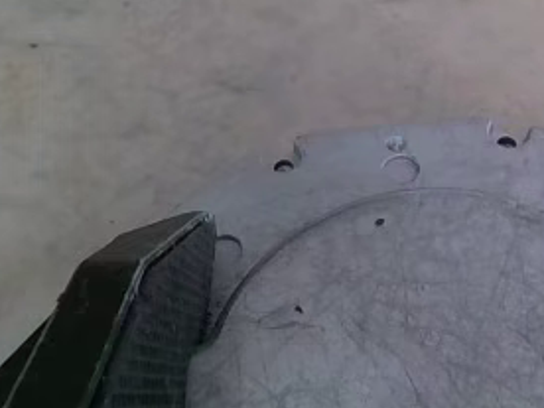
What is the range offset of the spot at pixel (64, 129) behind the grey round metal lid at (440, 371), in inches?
1.7
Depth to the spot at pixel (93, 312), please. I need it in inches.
3.0
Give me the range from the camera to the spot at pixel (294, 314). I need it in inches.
3.7
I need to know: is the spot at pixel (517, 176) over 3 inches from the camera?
Yes
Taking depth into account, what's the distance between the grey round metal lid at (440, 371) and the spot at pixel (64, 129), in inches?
3.0
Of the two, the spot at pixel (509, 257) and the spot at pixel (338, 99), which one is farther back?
spot at pixel (338, 99)
